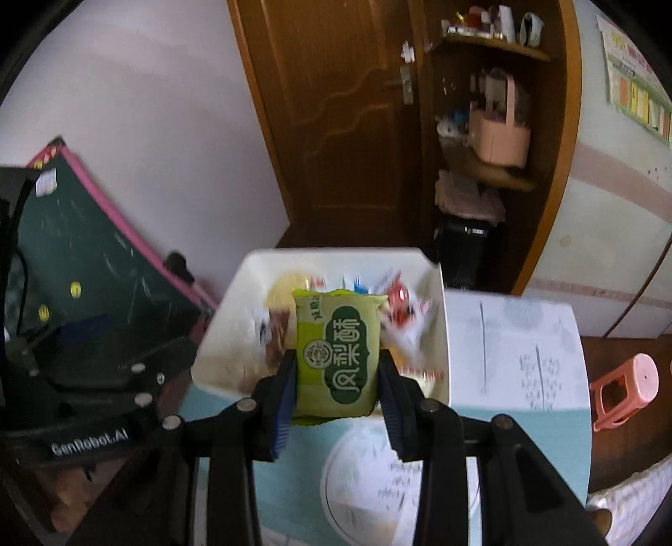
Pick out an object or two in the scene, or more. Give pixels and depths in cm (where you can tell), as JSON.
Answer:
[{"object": "green snack packet", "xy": [336, 357], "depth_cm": 10.8}, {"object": "white bin", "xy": [235, 294], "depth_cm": 38.6}, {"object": "pink stool", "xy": [625, 391]}]

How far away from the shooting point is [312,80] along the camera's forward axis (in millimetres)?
941

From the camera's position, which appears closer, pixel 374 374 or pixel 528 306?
pixel 374 374

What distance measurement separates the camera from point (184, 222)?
86.1 cm

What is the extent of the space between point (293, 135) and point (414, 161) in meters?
0.660

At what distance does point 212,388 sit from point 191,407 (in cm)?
13.1

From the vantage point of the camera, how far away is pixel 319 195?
147.9 centimetres

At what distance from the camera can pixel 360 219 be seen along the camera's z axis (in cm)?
152.7

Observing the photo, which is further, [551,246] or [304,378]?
[551,246]

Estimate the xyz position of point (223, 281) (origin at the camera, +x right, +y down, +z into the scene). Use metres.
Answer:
(-0.541, -0.037, 1.145)

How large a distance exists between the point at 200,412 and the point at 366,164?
4.303ft

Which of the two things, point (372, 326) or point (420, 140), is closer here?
point (372, 326)

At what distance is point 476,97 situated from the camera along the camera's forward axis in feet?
2.547

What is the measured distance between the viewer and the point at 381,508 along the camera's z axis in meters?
0.218

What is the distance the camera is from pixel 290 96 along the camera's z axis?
40.43 inches

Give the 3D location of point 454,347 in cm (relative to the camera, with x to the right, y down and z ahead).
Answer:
(17.4, 8.5, 34.5)

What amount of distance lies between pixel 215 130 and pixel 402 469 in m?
1.283

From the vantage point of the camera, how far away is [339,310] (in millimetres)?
117
